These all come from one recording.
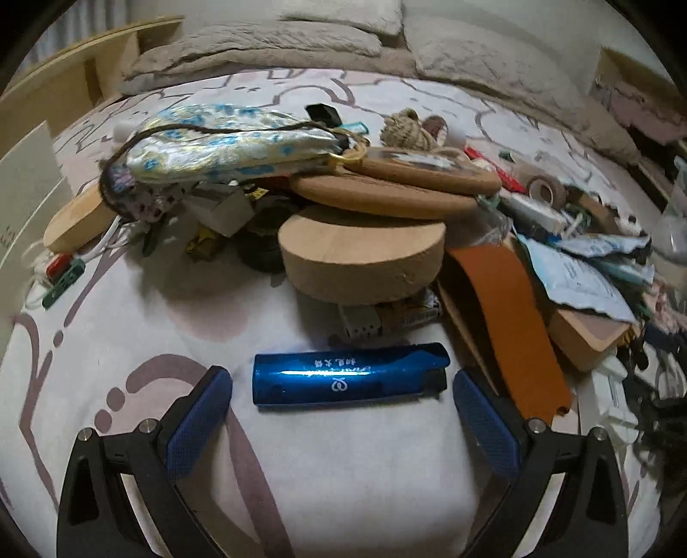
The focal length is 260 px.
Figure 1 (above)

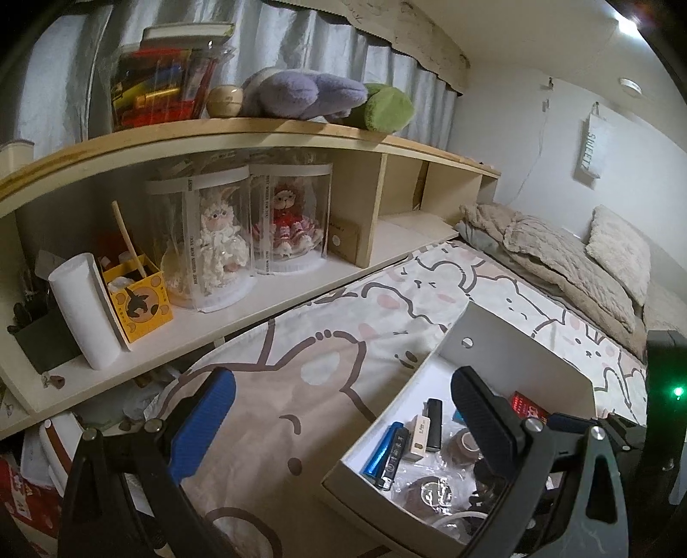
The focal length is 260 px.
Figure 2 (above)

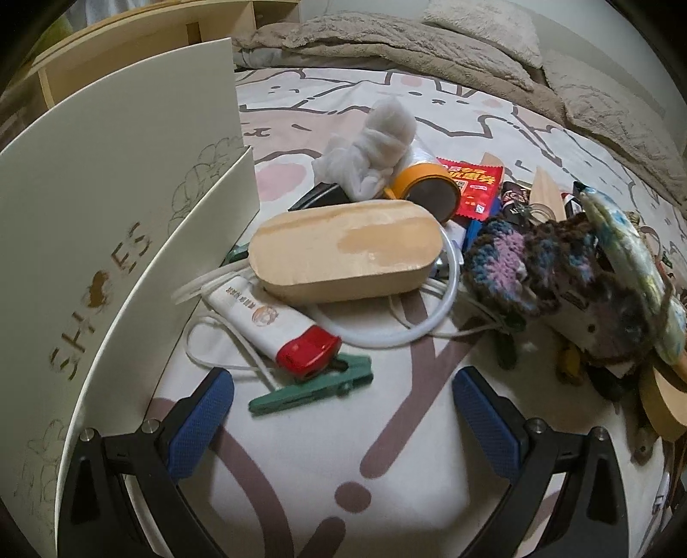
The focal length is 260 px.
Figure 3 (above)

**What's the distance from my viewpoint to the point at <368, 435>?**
0.093 m

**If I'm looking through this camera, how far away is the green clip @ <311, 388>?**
0.098 m

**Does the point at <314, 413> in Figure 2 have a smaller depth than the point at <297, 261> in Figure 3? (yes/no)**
no

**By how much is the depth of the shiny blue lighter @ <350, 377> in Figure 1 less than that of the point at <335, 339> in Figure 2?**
0.300 m

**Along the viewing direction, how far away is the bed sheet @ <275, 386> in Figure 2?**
0.314 m

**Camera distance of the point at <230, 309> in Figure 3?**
0.112 m

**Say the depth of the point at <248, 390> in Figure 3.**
0.104 m

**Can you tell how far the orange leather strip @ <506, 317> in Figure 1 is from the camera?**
0.092 m

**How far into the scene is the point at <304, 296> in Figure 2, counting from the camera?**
0.464 m

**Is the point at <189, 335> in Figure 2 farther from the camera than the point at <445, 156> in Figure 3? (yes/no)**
yes

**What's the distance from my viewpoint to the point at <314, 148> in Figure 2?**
0.416 m

